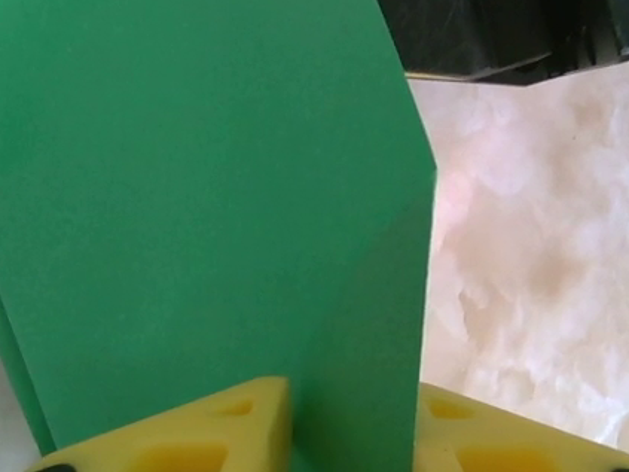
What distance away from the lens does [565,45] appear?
0.103 meters

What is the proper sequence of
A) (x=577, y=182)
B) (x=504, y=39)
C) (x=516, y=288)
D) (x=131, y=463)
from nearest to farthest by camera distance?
(x=131, y=463) → (x=504, y=39) → (x=516, y=288) → (x=577, y=182)

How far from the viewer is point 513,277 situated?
19.4 cm

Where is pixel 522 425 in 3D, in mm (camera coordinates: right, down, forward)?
(27, 24, 76)

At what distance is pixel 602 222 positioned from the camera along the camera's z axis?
223mm

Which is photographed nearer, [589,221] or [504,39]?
[504,39]

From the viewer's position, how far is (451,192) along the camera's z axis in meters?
0.182

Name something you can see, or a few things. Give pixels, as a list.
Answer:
- green paper [200,173]

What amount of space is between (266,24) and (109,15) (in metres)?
0.044

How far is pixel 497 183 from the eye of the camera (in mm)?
194

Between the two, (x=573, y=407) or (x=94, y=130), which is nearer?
(x=94, y=130)

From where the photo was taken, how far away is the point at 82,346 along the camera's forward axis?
0.395 ft

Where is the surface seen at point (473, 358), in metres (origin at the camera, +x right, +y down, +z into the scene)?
(0.049, 0.038, 0.182)

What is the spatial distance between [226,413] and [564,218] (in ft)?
0.553

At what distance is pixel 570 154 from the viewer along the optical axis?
0.708 ft

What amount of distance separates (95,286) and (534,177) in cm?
15.1

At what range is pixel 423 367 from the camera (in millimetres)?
172

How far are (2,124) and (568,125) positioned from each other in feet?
0.620
